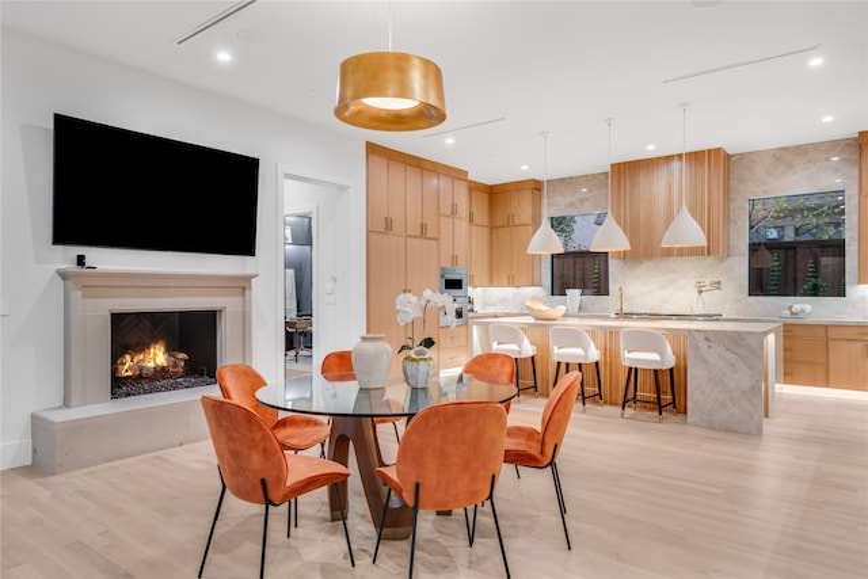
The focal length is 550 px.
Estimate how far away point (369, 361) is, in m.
2.896
